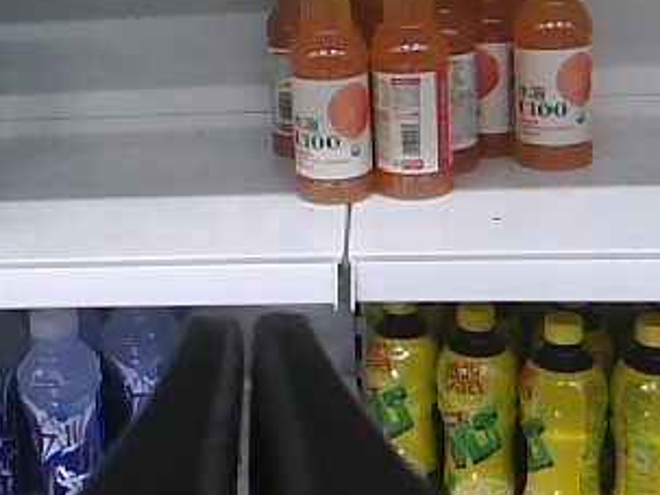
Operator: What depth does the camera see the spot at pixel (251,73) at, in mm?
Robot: About 1066 millimeters from the camera.
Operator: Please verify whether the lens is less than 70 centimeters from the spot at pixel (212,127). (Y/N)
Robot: N
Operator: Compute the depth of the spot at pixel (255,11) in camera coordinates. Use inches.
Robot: Looks like 41 inches.
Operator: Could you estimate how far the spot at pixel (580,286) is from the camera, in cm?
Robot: The camera is 76 centimeters from the spot at pixel (580,286).
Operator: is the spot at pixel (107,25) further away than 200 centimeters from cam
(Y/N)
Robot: N
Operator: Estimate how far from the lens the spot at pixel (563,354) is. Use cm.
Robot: About 87 centimeters.
